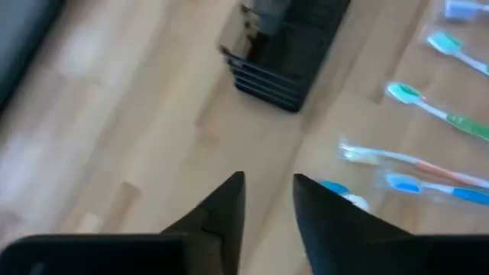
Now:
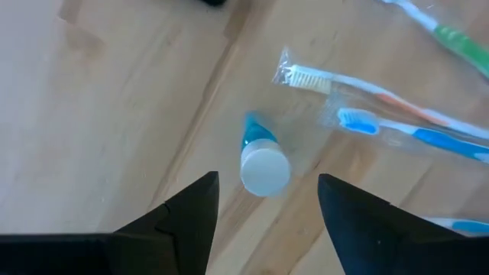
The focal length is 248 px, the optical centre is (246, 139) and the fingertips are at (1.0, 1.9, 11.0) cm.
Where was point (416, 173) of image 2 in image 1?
[464, 226]
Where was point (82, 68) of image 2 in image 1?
[204, 155]
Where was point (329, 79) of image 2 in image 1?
[377, 154]
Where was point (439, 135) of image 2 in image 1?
[474, 192]
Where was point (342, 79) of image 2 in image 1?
[387, 154]
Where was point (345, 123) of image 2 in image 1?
[394, 185]
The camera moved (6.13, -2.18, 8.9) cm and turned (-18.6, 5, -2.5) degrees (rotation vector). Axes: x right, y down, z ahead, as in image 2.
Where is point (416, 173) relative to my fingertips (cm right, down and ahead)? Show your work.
In image 1: (464, 226)
Lens distortion: small
With the camera's turn undone = (464, 226) rotated by (18.6, -5, 2.5) degrees = (415, 147)
Parallax in y = 147 - 173 = -26 px
Pixels from centre = 147 - 139 = 8 px
Depth = (focal length * move down - pixels from centre * move ahead) / parallax = (248 * (-2.18) - 8 * 8.9) / (-26) = (-540.64 - 71.2) / (-26) = -611.84 / (-26) = 23.5 cm
Right of the camera = (x - centre x) * depth / focal length = (416 - 246) * 23.5 / 248 = 16.1 cm
Down from the camera = (y - centre y) * depth / focal length = (173 - 139) * 23.5 / 248 = 3.2 cm
From the fingertips = (right, down, depth) - fingertips = (16.1, 3.2, 23.5) - (1.0, 1.9, 11.0) = (15.1, 1.3, 12.5) cm
Between the fingers? no
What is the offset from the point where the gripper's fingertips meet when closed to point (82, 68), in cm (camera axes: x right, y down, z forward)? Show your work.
In image 1: (204, 155)
Lens distortion: small
With the camera's turn undone = (204, 155) rotated by (18.6, -5, 2.5) degrees = (180, 70)
Parallax in x = 180 - 82 = 98 px
Pixels from centre = 180 - 246 = -66 px
Depth = (focal length * move right - pixels from centre * move ahead) / parallax = (248 * 6.13 - (-66) * 8.9) / 98 = (1520.24 - (-587.4)) / 98 = 2107.64 / 98 = 21.5 cm
Right of the camera ≈ -14.4 cm
Down from the camera ≈ -6.3 cm
From the fingertips = (right, down, depth) - fingertips = (-14.4, -6.3, 21.5) - (1.0, 1.9, 11.0) = (-15.4, -8.2, 10.5) cm
Between the fingers? no
